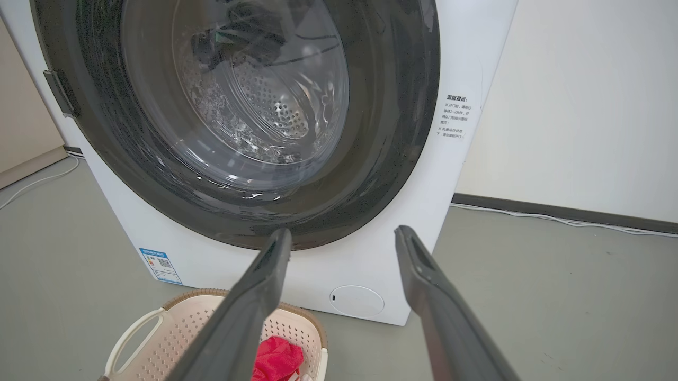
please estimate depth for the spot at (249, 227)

That's 42.3 cm.

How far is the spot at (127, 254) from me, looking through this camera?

71.8 cm, roughly.

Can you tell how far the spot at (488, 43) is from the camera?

Looks like 25.4 cm.

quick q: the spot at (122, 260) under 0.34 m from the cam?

no

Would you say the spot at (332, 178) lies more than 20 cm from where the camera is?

yes

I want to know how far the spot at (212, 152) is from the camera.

About 41.3 cm from the camera.

